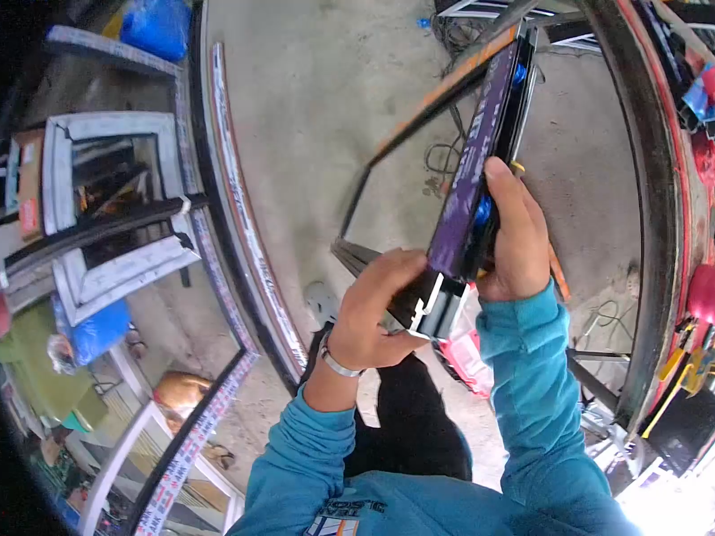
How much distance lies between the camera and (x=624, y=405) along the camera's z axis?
390 mm

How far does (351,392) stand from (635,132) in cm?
61.5

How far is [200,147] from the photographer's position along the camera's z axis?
838 mm

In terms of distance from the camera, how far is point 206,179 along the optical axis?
0.873m

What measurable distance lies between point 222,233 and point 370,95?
71.3 centimetres

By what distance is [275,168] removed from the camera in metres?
0.886

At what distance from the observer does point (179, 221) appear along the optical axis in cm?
78.6

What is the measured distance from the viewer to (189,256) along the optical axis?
81.1 centimetres

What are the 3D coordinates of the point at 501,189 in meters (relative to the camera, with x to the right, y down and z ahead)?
(0.100, -0.056, 0.170)

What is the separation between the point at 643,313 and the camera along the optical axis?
0.321m

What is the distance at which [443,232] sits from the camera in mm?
212

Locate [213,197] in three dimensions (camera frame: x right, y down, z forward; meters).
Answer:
(-0.537, -0.249, 0.887)

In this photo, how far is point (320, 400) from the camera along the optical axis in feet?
0.887

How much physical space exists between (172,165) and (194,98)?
1.005ft

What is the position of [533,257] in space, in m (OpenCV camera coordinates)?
(0.127, -0.008, 0.171)

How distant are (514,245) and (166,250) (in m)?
0.920

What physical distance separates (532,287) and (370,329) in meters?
0.139
